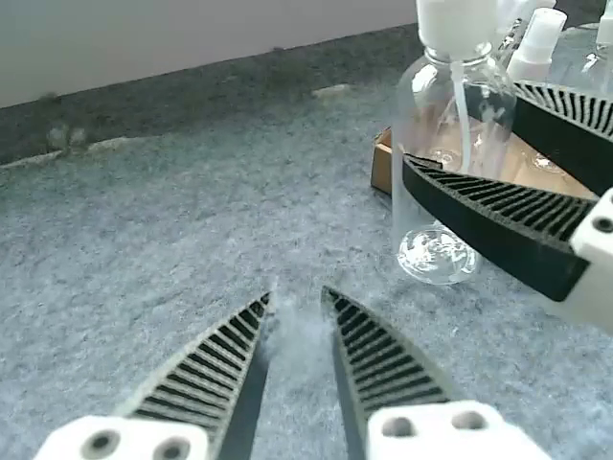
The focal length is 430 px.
When pixel (527, 292) and pixel (304, 445) are compared by camera distance, the farther is pixel (527, 292).
The distance from the camera to pixel (365, 149) is 0.376 metres.
Checking pixel (352, 194) against pixel (268, 76), the farther from the camera turns out to be pixel (268, 76).
The direct distance between pixel (569, 244) and pixel (48, 409) works out to 0.260 metres.
